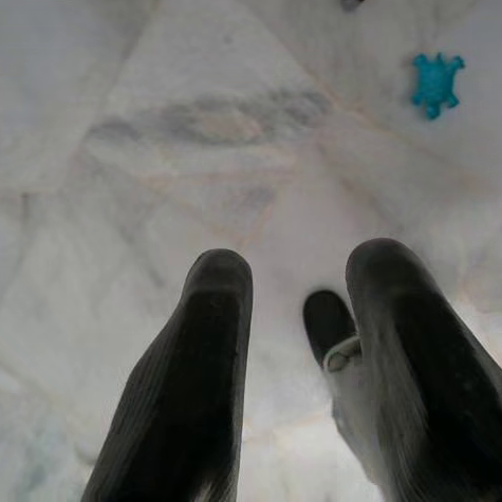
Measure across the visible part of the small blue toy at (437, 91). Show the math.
Actual size ≈ 8.8 cm
Edges: (437, 116), (438, 53)
Size in pixels = √((438 - 437)² + (116 - 53)²) = 63 px
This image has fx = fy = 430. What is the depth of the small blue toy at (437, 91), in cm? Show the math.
Depth = focal length × actual size / size in pixels = 430 × 8.8 / 63 = 60.1 cm
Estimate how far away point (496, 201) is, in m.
0.610
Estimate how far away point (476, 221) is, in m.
0.614
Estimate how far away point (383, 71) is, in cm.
61.8
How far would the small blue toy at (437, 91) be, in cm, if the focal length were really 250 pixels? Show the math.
Depth = focal length × actual size / size in pixels = 250 × 8.8 / 63 = 34.9 cm
